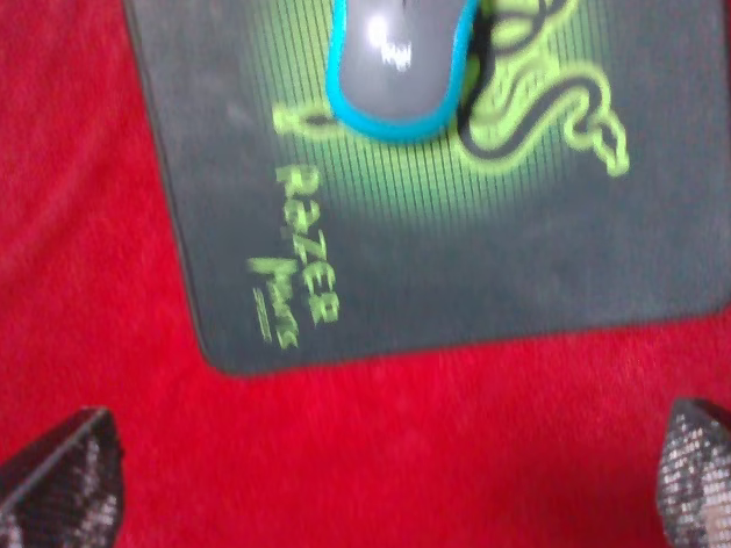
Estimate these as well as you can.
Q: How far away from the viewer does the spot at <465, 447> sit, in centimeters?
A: That's 33.9 centimeters.
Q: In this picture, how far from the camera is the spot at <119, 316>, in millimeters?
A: I'd say 331 millimeters.
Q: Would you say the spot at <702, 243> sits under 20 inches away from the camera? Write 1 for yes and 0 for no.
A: 1
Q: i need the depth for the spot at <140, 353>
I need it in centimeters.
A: It's about 33.5 centimeters away.
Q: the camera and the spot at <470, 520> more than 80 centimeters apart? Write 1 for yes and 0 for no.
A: 0
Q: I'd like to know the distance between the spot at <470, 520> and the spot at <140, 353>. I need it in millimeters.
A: About 178 millimeters apart.
